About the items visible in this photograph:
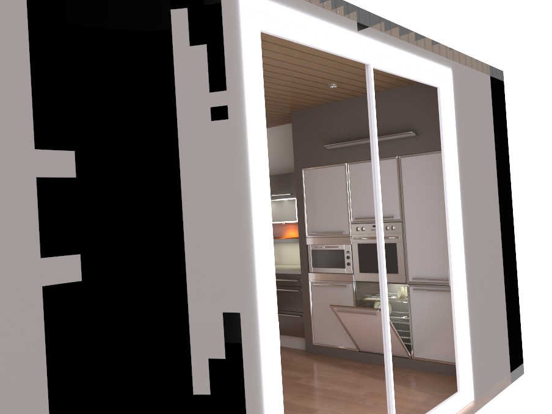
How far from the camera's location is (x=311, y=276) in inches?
234

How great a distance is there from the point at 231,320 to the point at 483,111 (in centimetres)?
338

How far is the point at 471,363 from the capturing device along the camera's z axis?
4.26 metres

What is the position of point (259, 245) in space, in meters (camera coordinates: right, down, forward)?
(-0.08, 0.18, 2.55)

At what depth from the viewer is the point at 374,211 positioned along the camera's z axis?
5400 mm

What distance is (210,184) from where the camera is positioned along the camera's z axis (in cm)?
234

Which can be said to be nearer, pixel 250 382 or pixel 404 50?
pixel 250 382

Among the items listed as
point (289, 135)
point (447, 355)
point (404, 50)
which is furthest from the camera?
point (289, 135)

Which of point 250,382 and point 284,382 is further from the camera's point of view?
point 284,382

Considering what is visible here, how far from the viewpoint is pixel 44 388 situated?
69.5 inches

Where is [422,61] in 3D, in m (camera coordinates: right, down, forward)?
(1.06, -1.06, 3.92)

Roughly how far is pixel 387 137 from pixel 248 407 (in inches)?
132

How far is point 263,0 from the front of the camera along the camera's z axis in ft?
8.75

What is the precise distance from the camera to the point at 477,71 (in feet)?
15.4

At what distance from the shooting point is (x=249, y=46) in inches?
101

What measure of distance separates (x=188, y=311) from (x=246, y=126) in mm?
890

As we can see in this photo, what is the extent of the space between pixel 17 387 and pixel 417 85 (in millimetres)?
4303

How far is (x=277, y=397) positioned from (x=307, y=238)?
3408mm

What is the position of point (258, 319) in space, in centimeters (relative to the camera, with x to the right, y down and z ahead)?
(-8, 52, 252)

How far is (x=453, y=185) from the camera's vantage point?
14.0 ft

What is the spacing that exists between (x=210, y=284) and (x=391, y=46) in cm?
216

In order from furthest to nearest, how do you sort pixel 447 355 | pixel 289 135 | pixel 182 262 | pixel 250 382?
pixel 289 135
pixel 447 355
pixel 250 382
pixel 182 262

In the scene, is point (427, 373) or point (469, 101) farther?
point (427, 373)
